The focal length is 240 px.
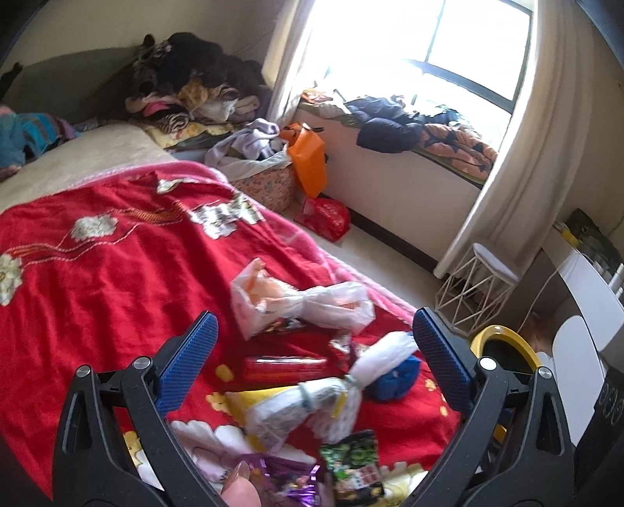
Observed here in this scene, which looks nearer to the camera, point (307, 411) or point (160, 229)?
point (307, 411)

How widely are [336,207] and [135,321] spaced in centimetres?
146.0

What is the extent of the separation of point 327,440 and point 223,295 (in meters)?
0.197

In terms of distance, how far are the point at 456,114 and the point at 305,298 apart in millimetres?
1526

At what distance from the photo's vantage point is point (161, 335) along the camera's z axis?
8.12 inches

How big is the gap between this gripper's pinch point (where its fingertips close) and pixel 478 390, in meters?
0.095

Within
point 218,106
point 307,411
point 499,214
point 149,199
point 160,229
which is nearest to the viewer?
point 307,411

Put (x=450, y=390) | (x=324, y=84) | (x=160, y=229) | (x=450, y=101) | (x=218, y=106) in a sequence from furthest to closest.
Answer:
(x=324, y=84) → (x=450, y=101) → (x=218, y=106) → (x=160, y=229) → (x=450, y=390)

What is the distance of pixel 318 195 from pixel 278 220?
1322mm

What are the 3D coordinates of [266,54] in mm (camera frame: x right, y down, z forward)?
(-346, -1474, 1367)

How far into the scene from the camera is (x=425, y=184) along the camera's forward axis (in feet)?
4.290

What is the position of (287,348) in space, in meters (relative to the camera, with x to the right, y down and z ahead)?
(-0.026, 0.106, 0.237)

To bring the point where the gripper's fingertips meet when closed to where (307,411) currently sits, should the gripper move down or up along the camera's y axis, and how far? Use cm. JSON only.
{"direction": "down", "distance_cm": 10.0}

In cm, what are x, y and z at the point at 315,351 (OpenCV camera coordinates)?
(0.4, 11.0, 23.9)

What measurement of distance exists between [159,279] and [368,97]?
67.22 inches

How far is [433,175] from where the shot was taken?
4.124 feet

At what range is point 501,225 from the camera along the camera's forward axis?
102.5 cm

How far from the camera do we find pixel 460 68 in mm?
1327

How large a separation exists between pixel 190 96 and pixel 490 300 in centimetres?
211.7

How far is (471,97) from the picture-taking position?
4.525 feet

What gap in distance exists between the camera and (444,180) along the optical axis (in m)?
1.228

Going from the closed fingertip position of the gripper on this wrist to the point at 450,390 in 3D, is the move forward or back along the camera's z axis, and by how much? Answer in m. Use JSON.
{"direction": "back", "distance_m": 0.064}

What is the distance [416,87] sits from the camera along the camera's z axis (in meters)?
1.622

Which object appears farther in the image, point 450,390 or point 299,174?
point 299,174

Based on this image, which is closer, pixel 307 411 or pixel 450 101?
pixel 307 411

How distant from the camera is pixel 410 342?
0.210 m

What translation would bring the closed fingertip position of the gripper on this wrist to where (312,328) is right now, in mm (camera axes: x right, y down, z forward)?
(1, 60, 143)
